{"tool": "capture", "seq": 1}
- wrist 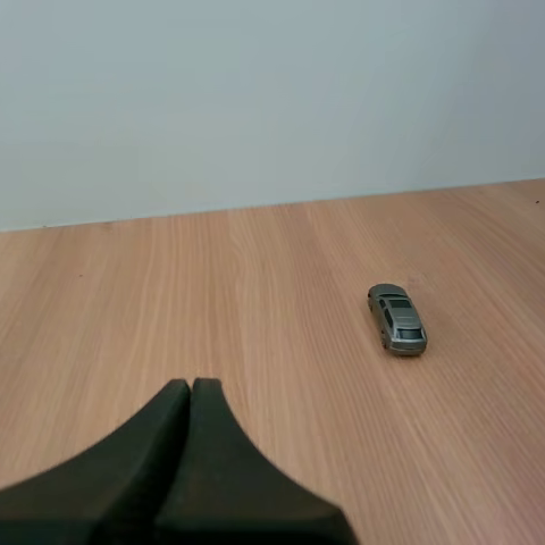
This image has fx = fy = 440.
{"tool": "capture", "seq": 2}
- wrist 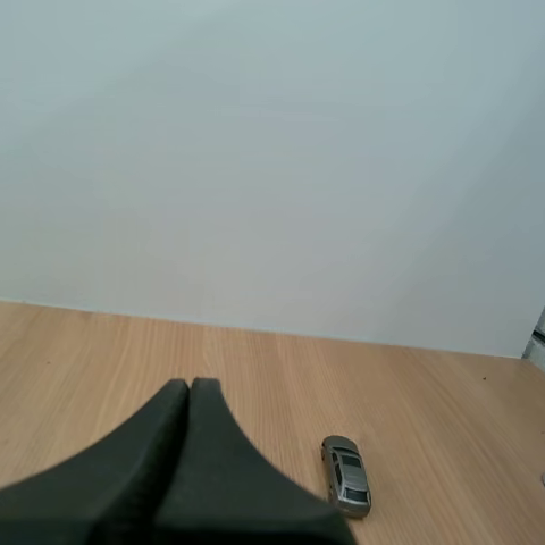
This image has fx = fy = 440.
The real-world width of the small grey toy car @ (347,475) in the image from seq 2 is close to 1.1 inches.
